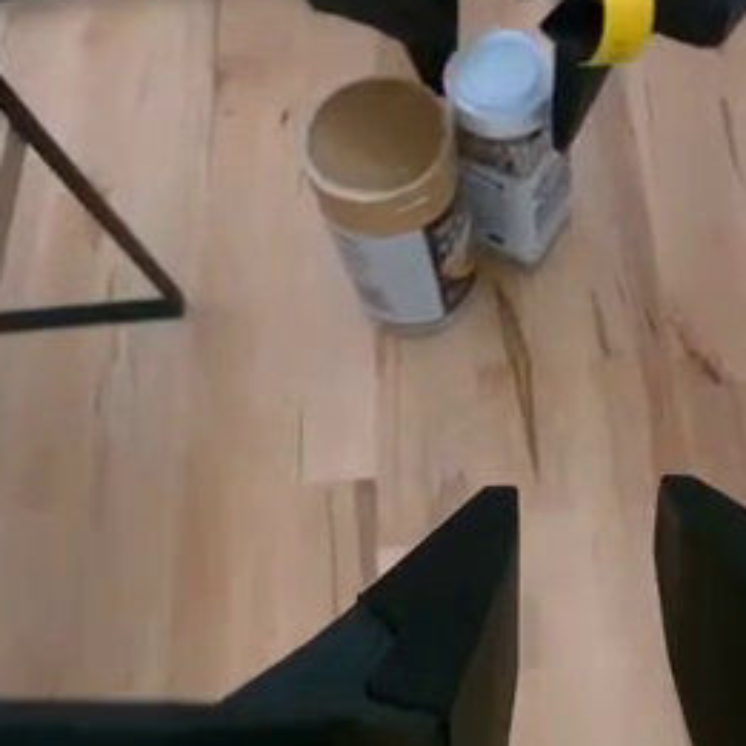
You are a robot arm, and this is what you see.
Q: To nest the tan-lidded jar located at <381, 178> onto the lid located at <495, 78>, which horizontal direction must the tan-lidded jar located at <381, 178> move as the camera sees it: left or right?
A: right
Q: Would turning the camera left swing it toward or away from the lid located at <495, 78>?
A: away from
